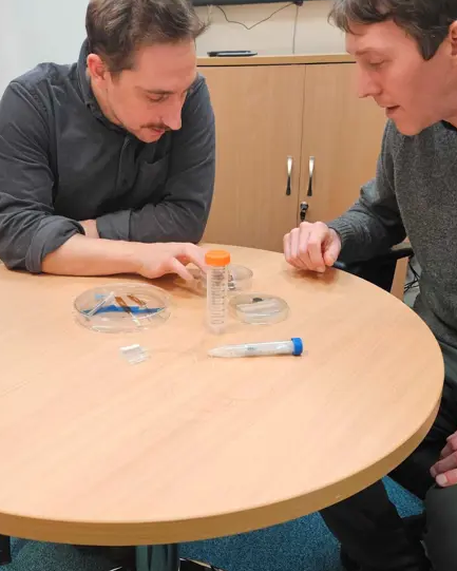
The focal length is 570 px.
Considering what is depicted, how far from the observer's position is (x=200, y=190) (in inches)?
52.9

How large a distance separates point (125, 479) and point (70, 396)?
0.59 ft

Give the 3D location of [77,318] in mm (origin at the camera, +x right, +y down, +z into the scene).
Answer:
(-256, 55, 960)

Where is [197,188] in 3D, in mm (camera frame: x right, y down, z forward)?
(-73, -229, 1342)

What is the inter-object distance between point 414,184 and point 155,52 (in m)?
0.57

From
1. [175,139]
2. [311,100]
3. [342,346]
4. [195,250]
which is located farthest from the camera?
[311,100]

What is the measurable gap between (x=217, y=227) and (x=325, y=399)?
71.7 inches

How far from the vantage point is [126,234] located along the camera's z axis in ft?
4.14

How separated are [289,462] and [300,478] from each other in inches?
1.0

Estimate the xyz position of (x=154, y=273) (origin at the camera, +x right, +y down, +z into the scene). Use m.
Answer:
(-0.14, -0.02, 1.10)

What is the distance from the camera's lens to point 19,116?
1167 mm

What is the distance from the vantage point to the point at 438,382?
31.6 inches

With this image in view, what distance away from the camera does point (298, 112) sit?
232 cm

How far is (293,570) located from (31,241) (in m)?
0.95

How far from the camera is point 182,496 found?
1.92 ft

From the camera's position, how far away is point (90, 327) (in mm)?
929

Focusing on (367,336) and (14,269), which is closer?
(367,336)

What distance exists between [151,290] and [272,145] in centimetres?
147

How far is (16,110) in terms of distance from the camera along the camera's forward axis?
1.17 meters

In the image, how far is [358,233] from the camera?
49.6 inches

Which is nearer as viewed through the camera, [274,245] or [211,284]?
[211,284]

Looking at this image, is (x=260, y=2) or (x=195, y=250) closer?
(x=195, y=250)

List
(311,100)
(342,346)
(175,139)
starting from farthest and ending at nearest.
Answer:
(311,100) > (175,139) > (342,346)
